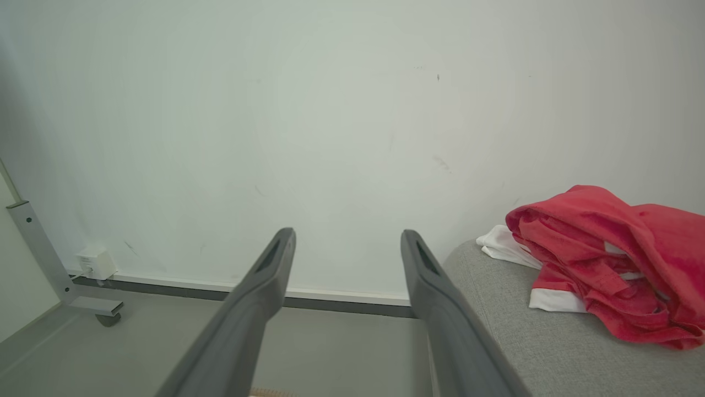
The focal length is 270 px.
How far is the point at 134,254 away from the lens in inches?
32.37

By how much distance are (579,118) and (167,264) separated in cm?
109.1

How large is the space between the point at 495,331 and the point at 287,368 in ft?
1.644

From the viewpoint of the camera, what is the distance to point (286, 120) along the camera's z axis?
56.9 centimetres

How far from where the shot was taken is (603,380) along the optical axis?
0.211 m

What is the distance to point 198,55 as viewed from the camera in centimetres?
54.3

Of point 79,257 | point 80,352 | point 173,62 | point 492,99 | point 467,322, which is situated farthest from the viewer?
point 79,257

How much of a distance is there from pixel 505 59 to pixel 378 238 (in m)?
0.433

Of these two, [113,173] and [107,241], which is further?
[107,241]

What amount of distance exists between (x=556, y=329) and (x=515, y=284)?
7.7 cm

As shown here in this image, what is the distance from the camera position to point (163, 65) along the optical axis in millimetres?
563

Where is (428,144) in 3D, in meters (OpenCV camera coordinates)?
(0.161, -0.154, 0.539)

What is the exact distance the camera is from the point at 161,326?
29.48 inches

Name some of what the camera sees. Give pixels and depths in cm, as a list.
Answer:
- seat (551, 353): 24.8 cm

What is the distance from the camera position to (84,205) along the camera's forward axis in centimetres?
77.4

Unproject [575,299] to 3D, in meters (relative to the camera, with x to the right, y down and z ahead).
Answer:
(0.242, 0.084, 0.276)

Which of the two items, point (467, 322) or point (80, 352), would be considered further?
point (80, 352)

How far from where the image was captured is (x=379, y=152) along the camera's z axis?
0.564 meters
